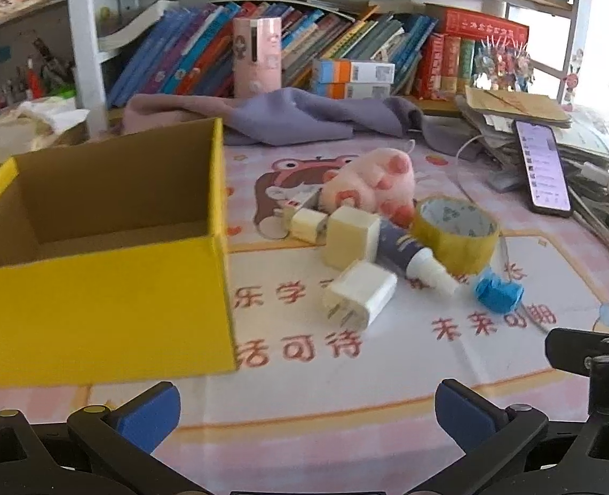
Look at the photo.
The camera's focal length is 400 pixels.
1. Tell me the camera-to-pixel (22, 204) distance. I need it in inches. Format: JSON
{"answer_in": 14.1}
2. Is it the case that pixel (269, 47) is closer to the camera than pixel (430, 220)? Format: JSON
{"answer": false}
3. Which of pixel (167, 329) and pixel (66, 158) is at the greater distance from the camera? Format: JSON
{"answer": "pixel (66, 158)"}
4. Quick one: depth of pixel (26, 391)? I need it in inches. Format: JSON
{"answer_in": 9.5}
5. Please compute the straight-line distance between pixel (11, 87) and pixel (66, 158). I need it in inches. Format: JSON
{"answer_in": 25.6}
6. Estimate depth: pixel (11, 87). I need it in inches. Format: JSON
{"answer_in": 27.7}
